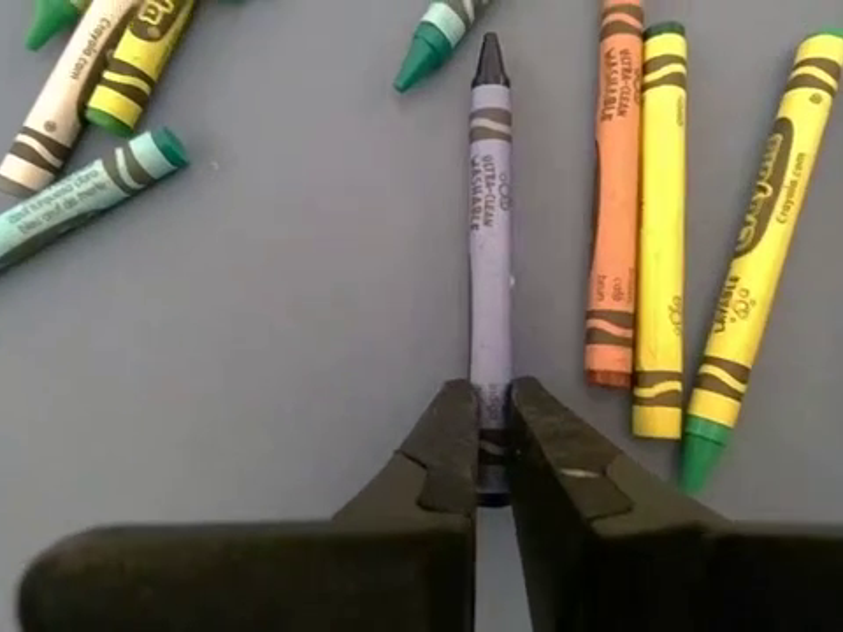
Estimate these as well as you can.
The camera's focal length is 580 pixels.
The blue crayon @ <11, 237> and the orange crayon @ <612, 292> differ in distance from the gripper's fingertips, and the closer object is the orange crayon.
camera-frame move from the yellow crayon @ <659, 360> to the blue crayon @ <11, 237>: 126mm to the left, 24mm up and 11mm forward
